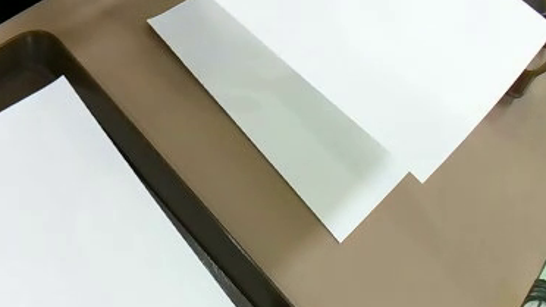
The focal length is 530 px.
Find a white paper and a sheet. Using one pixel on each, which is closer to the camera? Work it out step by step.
White paper: pixel (38, 251), depth ≈ 42.1 cm
Sheet: pixel (329, 160), depth ≈ 52.5 cm
Compare the depths: 42.1 < 52.5
Answer: white paper
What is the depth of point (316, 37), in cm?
36.0
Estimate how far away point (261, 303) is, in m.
0.447
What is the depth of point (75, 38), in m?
0.500
